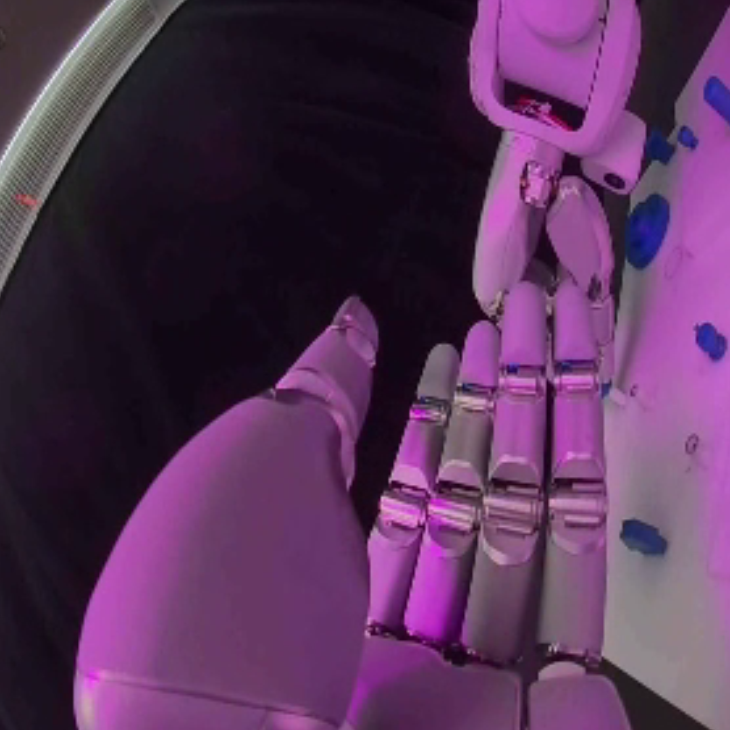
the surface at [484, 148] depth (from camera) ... 0.769 metres
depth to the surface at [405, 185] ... 0.745 metres
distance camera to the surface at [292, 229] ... 0.728 metres
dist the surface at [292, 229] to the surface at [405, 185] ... 0.254 metres
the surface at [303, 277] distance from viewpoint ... 0.699 metres
